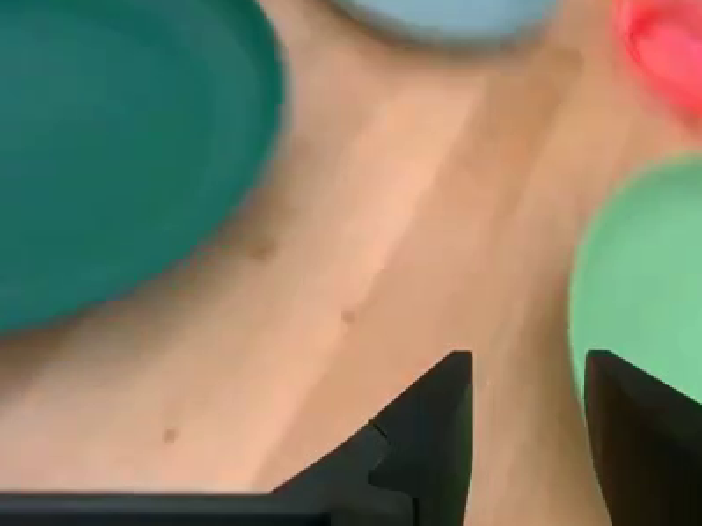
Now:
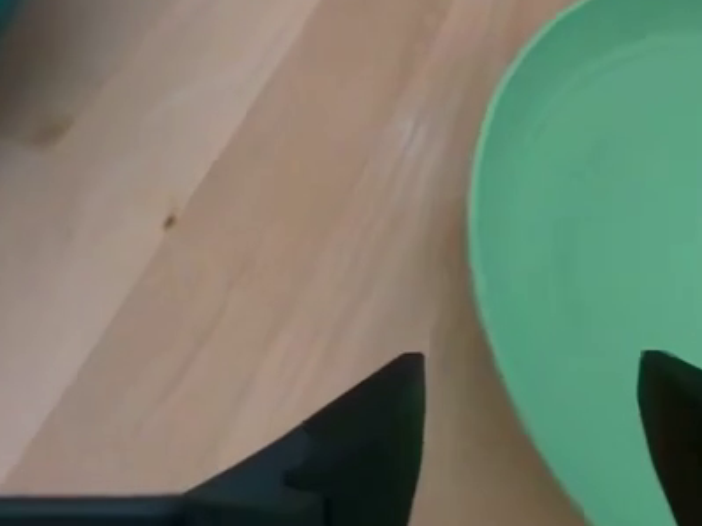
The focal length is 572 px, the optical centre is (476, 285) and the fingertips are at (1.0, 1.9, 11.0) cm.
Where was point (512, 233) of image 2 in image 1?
[589, 340]
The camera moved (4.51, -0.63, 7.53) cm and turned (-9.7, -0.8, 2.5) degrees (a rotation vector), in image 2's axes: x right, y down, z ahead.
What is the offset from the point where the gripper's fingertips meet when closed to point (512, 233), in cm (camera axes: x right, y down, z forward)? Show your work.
Same point in image 1: (589, 340)
Lens distortion: small
Corrected for the turn = (589, 340) rotated by (9.7, 0.8, -2.5) degrees = (597, 238)
Shift in x = 597 − 512 = 85 px
Pixels from centre = 597 − 476 = 121 px
Depth = (focal length × move right − pixels from centre × move ahead) ÷ shift = (572 × 4.51 − 121 × 7.53) ÷ 85 = (2579.72 − 911.13) ÷ 85 = 1668.59 ÷ 85 = 19.6 cm
Right of the camera = (x − centre x) × depth ÷ focal length = (512 − 476) × 19.6 ÷ 572 = 1.2 cm
Down from the camera = (y − centre y) × depth ÷ focal length = (233 − 285) × 19.6 ÷ 572 = -1.8 cm
From the fingertips = (right, down, depth) − fingertips = (1.2, -1.8, 19.6) − (1.0, 1.9, 11.0) = (0.2, -3.7, 8.6) cm
Would the fingertips close on that exact spot? no
